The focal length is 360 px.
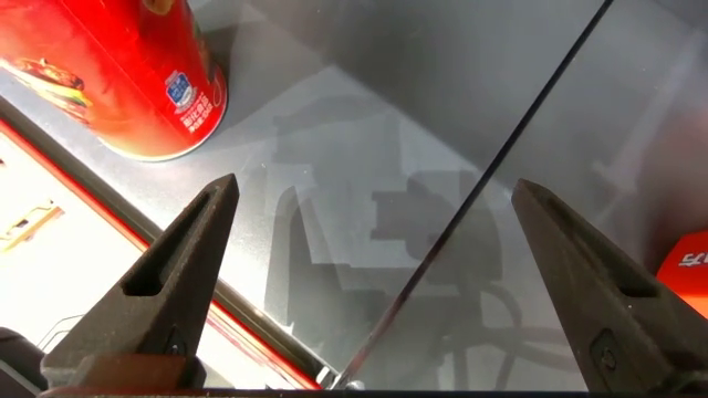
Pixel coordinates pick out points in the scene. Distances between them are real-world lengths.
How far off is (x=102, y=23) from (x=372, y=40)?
0.130 metres

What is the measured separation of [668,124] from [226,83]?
0.240m

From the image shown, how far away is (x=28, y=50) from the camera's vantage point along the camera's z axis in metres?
0.097

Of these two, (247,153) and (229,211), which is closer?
(229,211)

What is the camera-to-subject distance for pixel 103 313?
0.228ft

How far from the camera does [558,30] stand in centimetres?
20.3

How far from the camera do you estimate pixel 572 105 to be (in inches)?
7.68

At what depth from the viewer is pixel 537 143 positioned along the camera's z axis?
0.192m

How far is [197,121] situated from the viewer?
16.9 cm

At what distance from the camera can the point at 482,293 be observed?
0.569ft

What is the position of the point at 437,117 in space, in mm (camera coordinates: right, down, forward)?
(45, -42, 189)

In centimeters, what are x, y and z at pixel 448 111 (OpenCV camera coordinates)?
(5.1, -4.6, 19.0)

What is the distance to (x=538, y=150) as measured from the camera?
19.1 centimetres

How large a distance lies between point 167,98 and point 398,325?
0.464 feet

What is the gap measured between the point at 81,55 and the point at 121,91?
0.021 meters

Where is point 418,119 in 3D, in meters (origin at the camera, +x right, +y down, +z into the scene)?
(0.035, -0.041, 0.188)

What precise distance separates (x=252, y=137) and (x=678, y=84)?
23.6cm

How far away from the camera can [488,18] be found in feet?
0.663

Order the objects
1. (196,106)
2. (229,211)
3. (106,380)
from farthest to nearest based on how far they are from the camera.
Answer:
(196,106), (229,211), (106,380)

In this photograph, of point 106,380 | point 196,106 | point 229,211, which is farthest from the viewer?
point 196,106

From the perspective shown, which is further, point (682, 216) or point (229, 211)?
point (682, 216)

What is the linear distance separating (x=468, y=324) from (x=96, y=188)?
0.194 meters

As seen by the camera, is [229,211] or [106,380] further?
[229,211]
